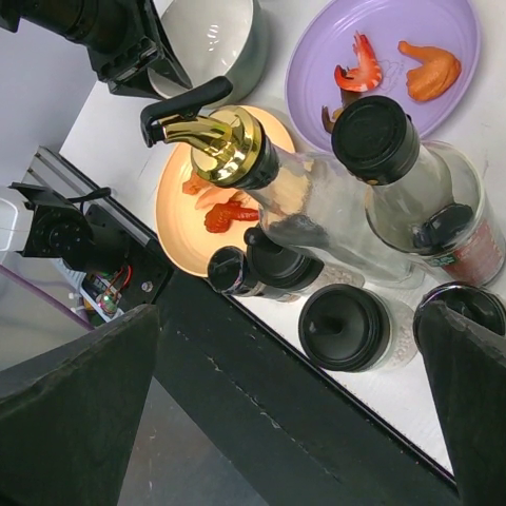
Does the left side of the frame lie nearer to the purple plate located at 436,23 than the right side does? No.
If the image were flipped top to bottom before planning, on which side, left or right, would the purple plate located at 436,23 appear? Right.
